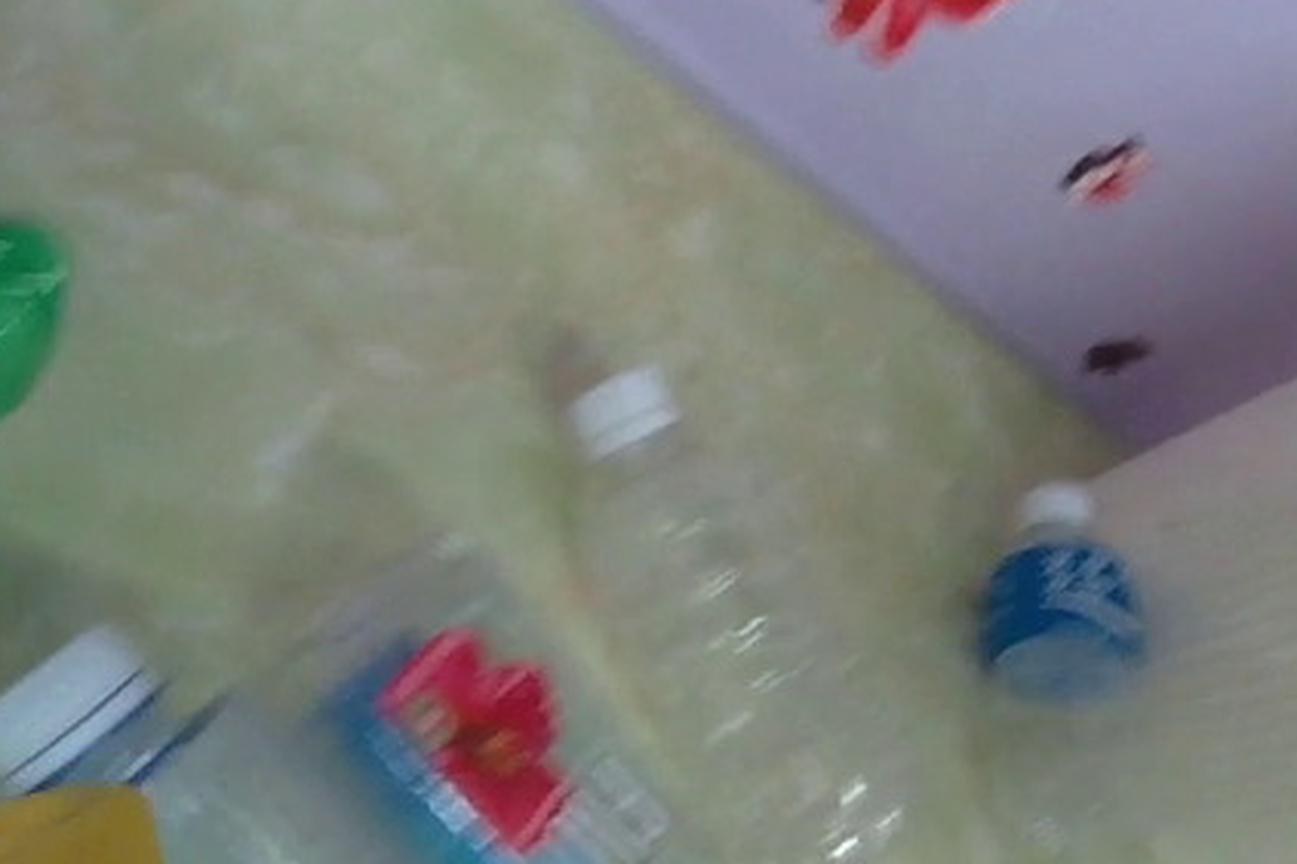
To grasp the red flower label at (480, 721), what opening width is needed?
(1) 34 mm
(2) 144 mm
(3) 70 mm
1
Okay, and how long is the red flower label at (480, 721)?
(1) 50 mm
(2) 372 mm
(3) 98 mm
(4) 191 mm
1
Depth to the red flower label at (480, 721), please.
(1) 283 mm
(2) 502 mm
1
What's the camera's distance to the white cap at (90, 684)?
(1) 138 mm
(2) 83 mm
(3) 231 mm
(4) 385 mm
3
